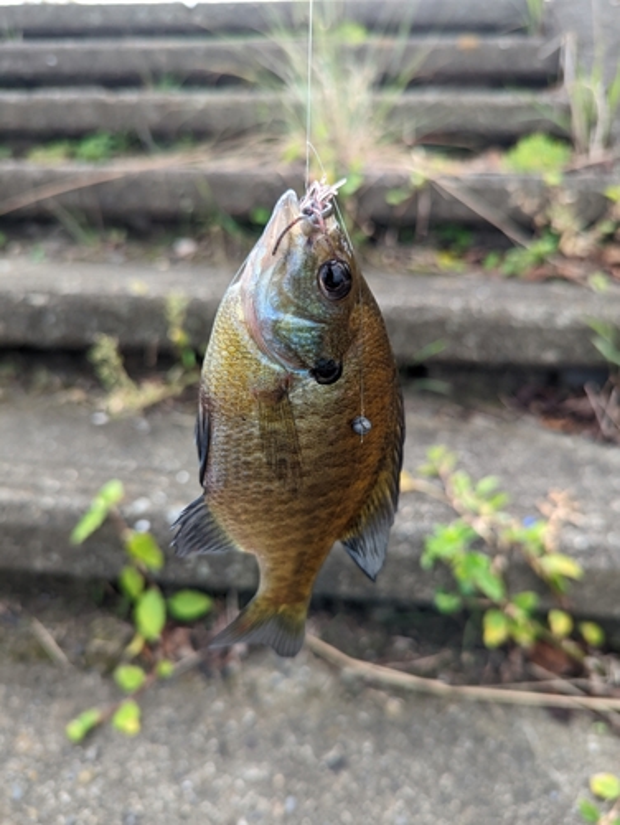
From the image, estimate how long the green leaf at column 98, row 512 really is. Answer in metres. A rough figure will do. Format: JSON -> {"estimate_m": 0.07}
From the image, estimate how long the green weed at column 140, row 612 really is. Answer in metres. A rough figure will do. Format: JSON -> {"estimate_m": 0.24}
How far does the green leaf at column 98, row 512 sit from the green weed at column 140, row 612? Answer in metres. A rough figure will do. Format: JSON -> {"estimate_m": 0.12}
